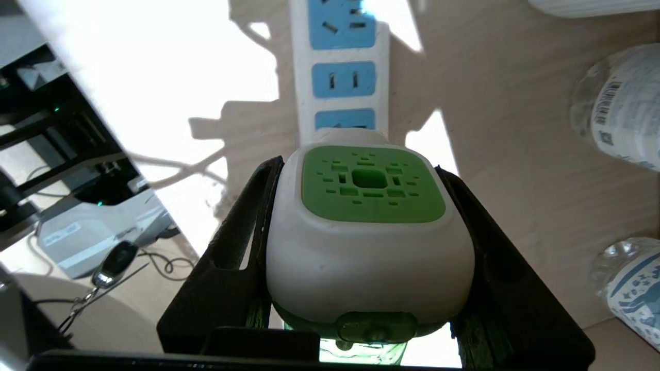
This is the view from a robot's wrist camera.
Prompt: Depth estimate for the surface at x=144, y=322, please.
Response: Approx. 1228 mm.

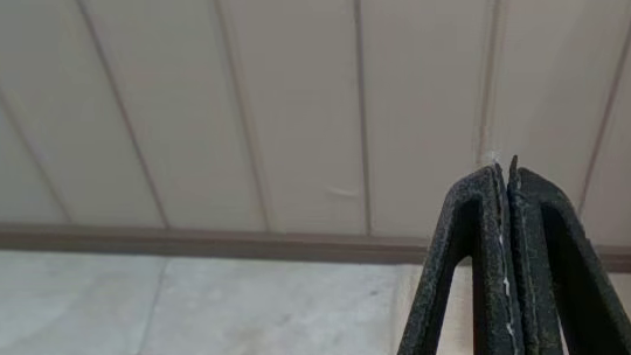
Prompt: Depth estimate for the surface at x=380, y=221, please.
Response: Approx. 897 mm.

